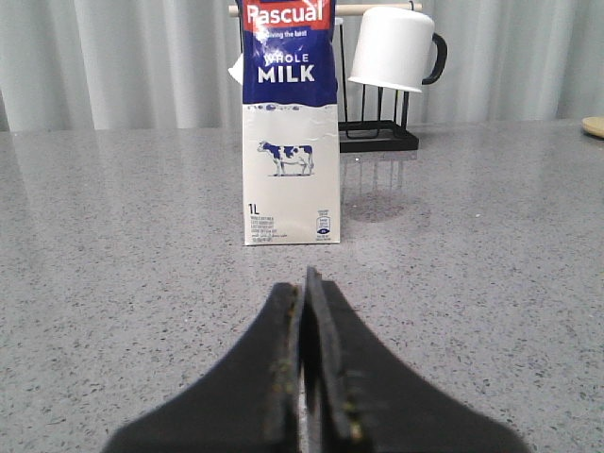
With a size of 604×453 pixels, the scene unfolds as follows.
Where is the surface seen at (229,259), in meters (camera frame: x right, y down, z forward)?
(-0.054, 0.039, 0.341)

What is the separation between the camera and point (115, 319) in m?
0.27

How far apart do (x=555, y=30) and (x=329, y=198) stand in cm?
61.7

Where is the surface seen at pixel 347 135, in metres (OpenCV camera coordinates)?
(0.065, -0.101, 0.666)

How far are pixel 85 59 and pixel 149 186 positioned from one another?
351mm

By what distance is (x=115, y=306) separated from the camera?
0.939 ft

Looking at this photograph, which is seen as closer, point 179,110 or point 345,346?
point 345,346

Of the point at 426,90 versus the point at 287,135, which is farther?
the point at 426,90

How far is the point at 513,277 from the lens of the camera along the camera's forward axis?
12.21 inches

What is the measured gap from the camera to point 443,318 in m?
0.27

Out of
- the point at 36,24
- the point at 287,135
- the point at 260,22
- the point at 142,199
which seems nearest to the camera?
the point at 260,22

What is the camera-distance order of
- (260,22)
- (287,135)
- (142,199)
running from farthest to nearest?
(142,199)
(287,135)
(260,22)

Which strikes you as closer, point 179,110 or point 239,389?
point 239,389

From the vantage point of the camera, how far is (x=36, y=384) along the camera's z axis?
226mm

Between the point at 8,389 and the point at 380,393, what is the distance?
0.23 meters

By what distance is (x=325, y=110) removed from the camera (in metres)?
0.31

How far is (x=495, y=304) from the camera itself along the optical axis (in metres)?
0.28

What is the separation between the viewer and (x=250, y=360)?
3.08 inches

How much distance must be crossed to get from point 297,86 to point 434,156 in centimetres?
33.1

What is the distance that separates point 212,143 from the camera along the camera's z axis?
2.181ft

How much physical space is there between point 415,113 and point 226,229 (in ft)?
1.68

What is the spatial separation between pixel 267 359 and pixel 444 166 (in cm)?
50.3

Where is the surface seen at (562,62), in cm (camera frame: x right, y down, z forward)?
(42.1, -23.2, 75.8)
